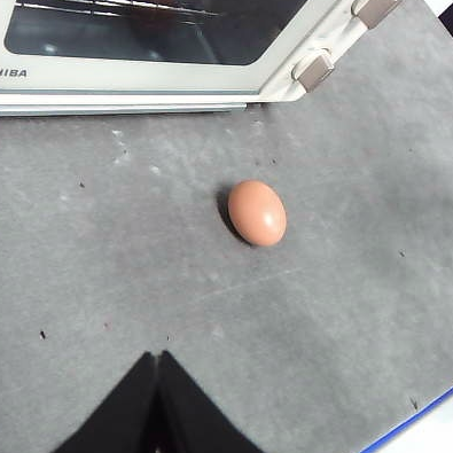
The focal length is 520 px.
Q1. Do you know how far the fingertips are from the egg seen at (257,213)?
A1. 32.1 centimeters

Q2. Advance the TCP 31 centimeters along its approach direction: would it remain short of the toaster oven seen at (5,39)?
A2. no

Q3. For alignment with the toaster oven, would you move the gripper left or right?
A3. left

Q4. In the robot's wrist image, does the tool tip move up or down to aim at the toaster oven?
A4. up

